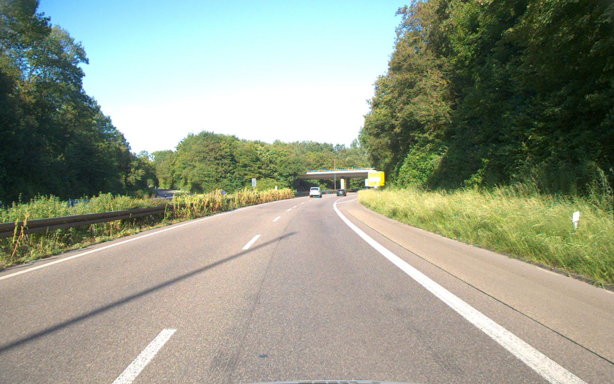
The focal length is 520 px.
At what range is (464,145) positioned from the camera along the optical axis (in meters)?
30.1

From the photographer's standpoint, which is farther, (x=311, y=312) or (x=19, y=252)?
(x=19, y=252)

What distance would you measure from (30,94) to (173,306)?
268ft

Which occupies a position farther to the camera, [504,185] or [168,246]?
[504,185]

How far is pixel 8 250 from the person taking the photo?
34.9 feet

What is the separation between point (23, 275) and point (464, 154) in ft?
80.2

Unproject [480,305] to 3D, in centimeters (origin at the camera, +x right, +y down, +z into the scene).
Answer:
(229, 152, 704)

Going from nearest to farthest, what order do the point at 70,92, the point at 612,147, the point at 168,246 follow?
1. the point at 168,246
2. the point at 612,147
3. the point at 70,92

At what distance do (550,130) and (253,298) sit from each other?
54.3ft

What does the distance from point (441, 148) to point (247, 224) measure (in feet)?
67.1

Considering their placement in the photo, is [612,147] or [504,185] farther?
[504,185]

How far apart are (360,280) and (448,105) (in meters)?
31.9

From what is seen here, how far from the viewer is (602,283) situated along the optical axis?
869 cm

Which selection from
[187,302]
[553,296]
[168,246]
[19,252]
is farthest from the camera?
[168,246]

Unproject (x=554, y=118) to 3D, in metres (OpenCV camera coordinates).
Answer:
(9.31, -2.56, 19.83)

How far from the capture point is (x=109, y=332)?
18.3ft

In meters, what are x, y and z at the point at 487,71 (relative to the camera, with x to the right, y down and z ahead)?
(9.09, -5.77, 26.70)

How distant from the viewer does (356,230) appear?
19652 mm

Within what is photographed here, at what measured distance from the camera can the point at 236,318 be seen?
6168mm

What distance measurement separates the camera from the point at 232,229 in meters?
19.6

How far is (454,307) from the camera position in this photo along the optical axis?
6.90 metres

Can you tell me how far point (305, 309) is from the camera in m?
6.71

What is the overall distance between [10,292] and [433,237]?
12.7 metres
